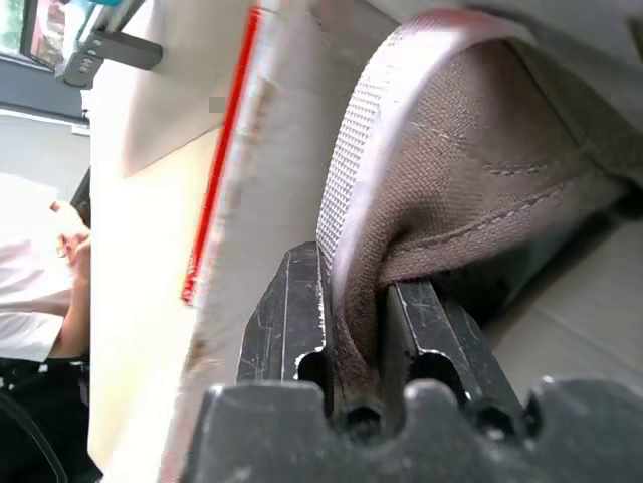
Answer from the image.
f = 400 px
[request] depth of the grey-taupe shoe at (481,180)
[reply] Roughly 7.5 cm
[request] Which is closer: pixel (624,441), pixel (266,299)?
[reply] Pixel (624,441)
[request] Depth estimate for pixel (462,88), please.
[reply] Roughly 7.2 cm
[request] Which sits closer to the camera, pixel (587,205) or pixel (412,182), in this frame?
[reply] Pixel (412,182)
